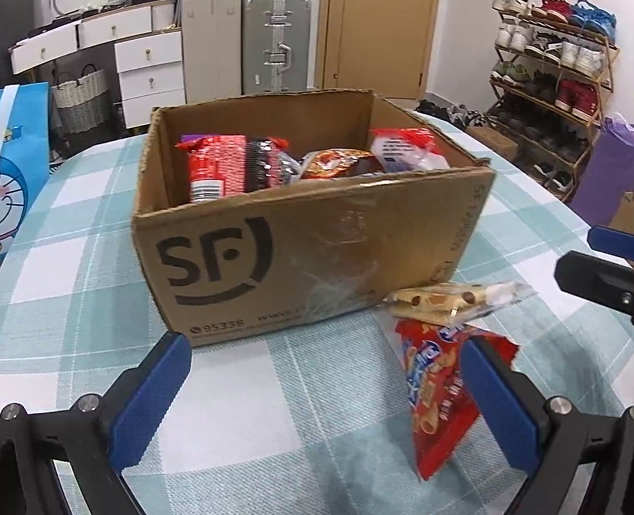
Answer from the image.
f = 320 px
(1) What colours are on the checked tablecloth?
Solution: Blue-green and white
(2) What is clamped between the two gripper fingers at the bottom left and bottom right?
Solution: Nothing, they are wide apart
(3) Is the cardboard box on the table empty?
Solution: No, there are packaged snacks in it.
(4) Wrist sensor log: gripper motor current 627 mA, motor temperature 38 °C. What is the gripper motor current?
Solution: 627 mA
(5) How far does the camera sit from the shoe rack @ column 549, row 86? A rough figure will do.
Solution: About 153 centimeters from the camera.
